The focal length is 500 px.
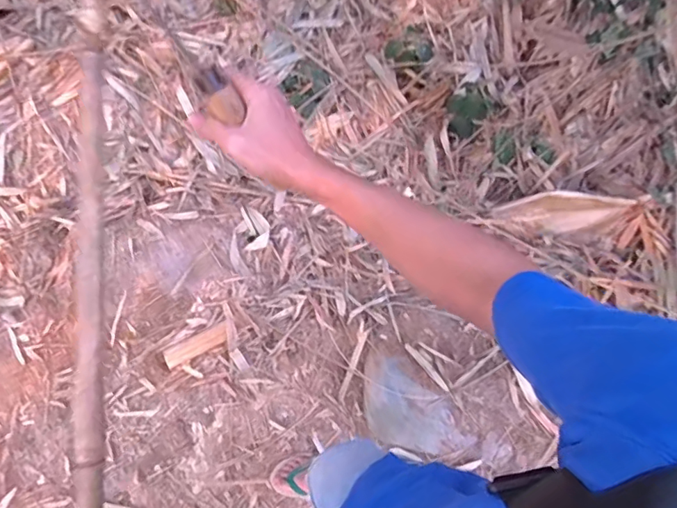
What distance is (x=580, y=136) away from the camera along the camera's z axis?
173.0cm

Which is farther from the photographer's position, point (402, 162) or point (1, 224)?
point (1, 224)

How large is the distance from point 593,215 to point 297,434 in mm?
1148

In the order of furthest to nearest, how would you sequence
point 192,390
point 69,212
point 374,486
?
point 69,212, point 192,390, point 374,486

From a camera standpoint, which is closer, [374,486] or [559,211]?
[374,486]

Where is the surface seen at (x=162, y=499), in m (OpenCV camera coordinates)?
(-0.532, 0.740, 1.525)

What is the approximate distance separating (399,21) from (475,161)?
2.038 ft

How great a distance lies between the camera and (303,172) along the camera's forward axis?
1.618ft

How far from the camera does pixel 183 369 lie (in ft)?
5.464

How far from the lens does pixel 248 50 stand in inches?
83.10

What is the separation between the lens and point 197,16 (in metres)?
2.200

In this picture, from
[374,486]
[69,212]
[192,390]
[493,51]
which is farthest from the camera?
[69,212]

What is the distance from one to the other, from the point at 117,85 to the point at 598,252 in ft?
6.430

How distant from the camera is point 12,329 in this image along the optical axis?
193.8cm

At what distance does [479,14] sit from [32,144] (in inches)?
73.69

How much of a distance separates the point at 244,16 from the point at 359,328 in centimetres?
145.6

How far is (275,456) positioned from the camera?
4.894 feet

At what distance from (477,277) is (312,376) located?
3.905 ft

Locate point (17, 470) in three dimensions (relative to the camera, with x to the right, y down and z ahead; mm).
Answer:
(-1091, 734, 1716)

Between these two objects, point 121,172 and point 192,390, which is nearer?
point 192,390

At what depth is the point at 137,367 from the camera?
1.696 meters

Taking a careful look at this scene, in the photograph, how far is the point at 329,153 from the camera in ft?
6.178

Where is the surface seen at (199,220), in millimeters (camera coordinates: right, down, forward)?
(-503, -119, 1823)
